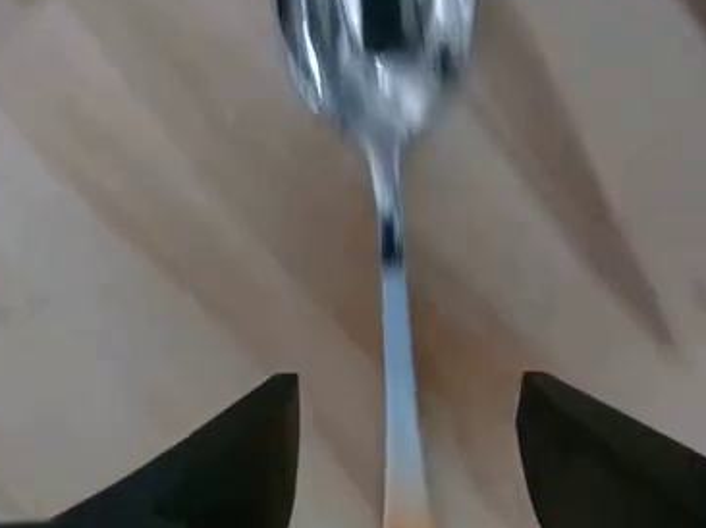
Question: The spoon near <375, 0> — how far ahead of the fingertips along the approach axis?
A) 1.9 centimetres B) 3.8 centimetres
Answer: A) 1.9 centimetres

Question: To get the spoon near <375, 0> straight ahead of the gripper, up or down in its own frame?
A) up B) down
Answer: A) up

